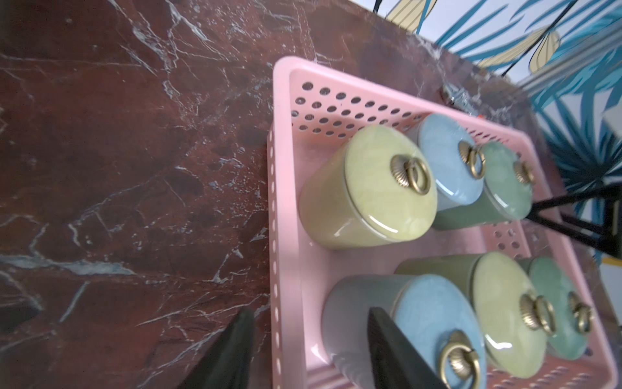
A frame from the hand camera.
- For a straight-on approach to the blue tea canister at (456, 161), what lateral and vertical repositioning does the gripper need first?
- right 0.118 meters / up 0.031 meters
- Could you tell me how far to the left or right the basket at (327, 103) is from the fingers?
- right 0.014 meters
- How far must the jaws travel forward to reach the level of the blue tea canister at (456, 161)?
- 0.105 meters
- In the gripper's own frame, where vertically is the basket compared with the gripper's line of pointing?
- up 0.069 meters
